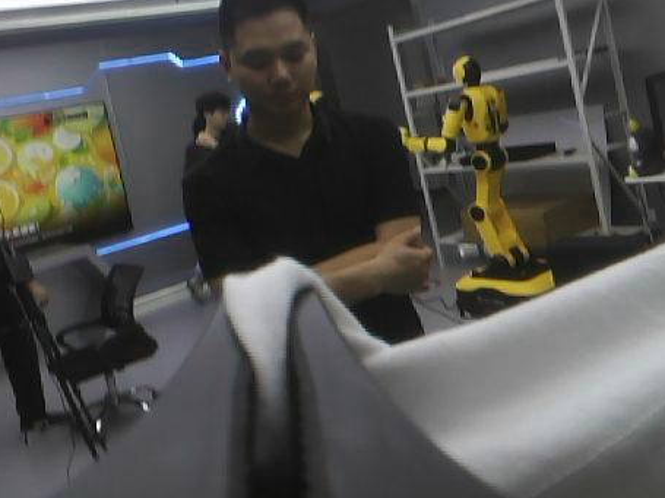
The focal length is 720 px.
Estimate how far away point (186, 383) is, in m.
0.086
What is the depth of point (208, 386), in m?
0.086
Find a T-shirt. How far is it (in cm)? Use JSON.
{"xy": [260, 205], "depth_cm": 117.3}
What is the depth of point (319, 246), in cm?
117.9
